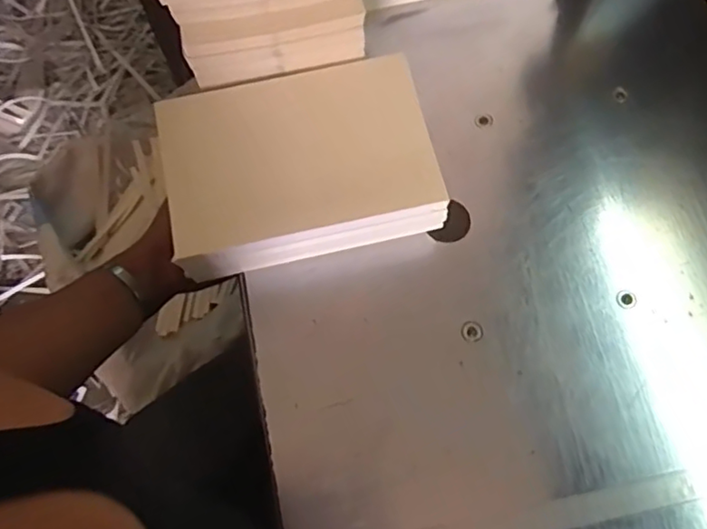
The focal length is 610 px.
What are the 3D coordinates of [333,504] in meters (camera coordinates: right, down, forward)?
(-0.015, 0.182, 0.463)

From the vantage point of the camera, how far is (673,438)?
47.6 centimetres

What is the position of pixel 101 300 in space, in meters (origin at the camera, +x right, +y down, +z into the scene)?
(-0.225, 0.032, 0.545)

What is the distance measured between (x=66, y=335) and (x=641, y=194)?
20.52 inches

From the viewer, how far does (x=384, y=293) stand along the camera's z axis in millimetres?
524

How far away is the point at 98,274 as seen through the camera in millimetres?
557

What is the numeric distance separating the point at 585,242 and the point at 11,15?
4.945 feet

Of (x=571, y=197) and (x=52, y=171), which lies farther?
(x=52, y=171)

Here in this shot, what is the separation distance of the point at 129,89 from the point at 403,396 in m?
1.28

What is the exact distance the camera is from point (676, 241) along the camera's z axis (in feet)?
1.74

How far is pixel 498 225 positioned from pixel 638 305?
133 mm

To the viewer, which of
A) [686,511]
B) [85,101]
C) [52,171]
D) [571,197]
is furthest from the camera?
[85,101]

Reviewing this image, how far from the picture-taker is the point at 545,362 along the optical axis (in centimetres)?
49.7

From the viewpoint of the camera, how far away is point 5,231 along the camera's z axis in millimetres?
1328

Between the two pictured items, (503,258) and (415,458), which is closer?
(415,458)

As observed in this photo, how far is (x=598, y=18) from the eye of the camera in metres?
0.68

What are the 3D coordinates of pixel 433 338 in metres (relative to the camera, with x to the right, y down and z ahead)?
(0.067, 0.061, 0.508)

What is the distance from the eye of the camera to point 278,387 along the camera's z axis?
1.622ft

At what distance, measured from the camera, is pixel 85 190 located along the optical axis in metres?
0.83

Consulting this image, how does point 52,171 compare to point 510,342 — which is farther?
point 52,171

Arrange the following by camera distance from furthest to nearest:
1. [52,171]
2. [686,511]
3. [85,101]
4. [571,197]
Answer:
[85,101], [52,171], [571,197], [686,511]

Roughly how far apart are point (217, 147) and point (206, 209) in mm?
54

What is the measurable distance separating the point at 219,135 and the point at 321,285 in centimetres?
15.0
